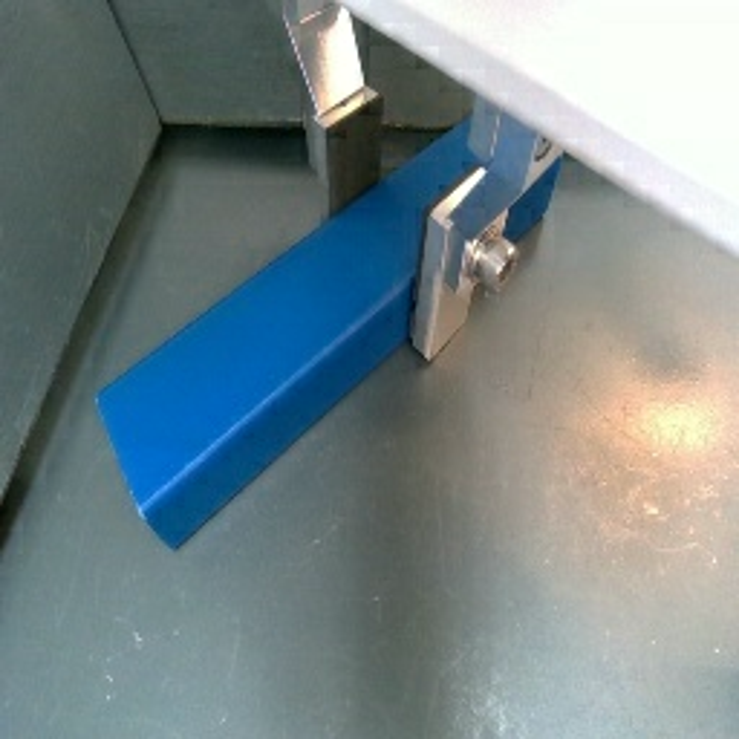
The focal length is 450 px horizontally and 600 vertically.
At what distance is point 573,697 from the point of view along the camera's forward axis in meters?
0.101

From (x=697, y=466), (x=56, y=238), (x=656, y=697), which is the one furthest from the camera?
(x=56, y=238)

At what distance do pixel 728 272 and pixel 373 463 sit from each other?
0.432ft

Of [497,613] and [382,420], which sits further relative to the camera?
[382,420]

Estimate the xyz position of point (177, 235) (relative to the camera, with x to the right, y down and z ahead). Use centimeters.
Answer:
(-6.9, -3.9, 17.0)

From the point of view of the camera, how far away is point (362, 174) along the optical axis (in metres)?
0.160

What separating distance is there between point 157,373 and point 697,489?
15.2cm

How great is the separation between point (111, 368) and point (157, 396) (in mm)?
29

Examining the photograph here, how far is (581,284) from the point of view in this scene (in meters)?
0.153

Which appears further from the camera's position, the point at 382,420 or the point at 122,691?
the point at 382,420

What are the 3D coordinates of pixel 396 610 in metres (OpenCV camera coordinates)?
(0.009, 0.044, 0.111)

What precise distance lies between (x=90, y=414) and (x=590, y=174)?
0.189 meters

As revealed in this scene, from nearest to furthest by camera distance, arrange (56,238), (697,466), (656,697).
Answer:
(656,697) → (697,466) → (56,238)

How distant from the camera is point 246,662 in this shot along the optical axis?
107 mm

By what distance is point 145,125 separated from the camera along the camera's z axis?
17.9 centimetres

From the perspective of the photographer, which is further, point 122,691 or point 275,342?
point 275,342

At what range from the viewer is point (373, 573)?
0.115 m

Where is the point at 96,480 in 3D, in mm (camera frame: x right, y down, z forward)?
(-75, 23, 128)

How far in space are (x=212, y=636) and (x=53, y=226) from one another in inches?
4.32

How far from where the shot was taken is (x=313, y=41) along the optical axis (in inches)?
5.14

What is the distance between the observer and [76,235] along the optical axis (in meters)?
0.149

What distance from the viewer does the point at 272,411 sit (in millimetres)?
127

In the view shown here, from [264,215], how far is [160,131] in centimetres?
5.6
